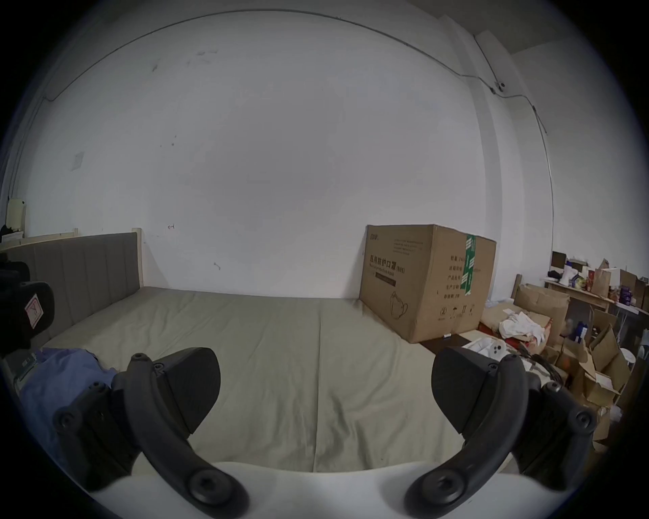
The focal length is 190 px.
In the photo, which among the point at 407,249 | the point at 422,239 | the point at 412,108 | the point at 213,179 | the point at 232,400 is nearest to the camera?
the point at 232,400

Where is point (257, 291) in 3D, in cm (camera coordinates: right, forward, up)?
(-41.1, 112.1, -19.5)

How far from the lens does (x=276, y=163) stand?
103.1 centimetres

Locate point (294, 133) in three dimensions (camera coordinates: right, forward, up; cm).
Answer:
(-18.5, 101.4, 78.4)

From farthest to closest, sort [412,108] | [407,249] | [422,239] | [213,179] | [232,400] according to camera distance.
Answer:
[412,108] → [213,179] → [407,249] → [422,239] → [232,400]

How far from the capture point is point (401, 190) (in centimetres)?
123.4

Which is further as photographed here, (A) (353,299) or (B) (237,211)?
(A) (353,299)

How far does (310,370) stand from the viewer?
51.4 centimetres

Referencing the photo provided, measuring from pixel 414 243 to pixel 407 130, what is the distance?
1.034m

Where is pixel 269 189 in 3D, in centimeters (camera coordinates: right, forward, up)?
(-32.4, 105.0, 41.2)

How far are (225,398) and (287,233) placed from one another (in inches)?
36.02

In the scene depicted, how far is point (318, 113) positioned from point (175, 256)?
4.234 feet

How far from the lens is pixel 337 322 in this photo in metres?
0.869

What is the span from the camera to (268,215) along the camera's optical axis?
1.075m

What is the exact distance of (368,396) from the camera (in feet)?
1.368

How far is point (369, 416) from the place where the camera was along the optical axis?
1.134 ft

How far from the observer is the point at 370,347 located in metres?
0.667

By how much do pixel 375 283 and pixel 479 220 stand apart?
145.6cm

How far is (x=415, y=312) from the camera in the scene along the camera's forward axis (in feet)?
2.338

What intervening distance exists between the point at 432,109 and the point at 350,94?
2.661ft

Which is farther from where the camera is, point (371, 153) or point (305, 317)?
point (371, 153)

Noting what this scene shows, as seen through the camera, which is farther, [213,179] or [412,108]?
[412,108]

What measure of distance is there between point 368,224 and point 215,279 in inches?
40.69
